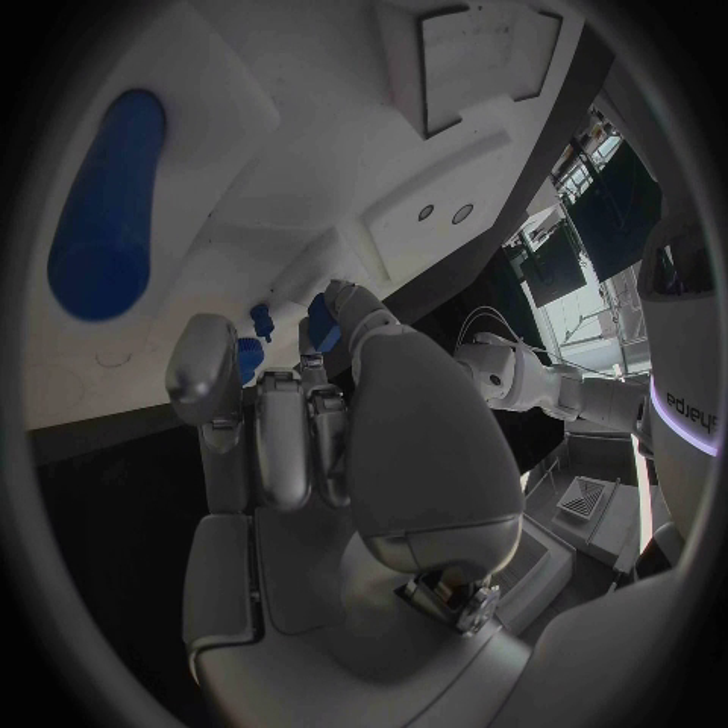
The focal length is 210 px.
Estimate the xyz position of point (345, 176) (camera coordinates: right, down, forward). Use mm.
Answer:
(-7, -76, 86)

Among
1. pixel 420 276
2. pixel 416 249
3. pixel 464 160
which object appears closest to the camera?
pixel 464 160

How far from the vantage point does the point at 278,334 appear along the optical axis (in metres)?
0.200

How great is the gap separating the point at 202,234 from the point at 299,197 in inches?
1.87

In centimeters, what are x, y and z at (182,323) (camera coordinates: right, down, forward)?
(-11.9, -2.2, 10.6)

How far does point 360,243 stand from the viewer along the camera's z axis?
0.461ft

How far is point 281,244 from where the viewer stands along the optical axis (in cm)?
10.6

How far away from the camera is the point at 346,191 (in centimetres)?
9.6

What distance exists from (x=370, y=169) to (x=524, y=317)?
59.68 inches

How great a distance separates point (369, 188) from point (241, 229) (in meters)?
0.072

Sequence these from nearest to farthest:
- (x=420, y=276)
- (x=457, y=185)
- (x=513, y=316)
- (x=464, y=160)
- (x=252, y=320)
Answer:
(x=464, y=160)
(x=457, y=185)
(x=252, y=320)
(x=420, y=276)
(x=513, y=316)

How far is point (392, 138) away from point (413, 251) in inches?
4.56

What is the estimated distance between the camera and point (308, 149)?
63 millimetres

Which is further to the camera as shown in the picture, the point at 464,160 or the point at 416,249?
the point at 416,249

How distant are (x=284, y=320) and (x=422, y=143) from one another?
16.0 centimetres

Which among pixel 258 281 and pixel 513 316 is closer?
pixel 258 281

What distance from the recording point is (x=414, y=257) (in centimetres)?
19.9

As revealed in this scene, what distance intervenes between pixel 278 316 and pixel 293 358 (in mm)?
125

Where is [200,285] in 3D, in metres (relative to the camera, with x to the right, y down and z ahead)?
(-0.086, -0.034, 0.087)

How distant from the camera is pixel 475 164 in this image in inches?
4.10

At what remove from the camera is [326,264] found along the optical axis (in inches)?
5.57

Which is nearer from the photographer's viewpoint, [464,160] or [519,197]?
[464,160]

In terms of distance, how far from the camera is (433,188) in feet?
0.380
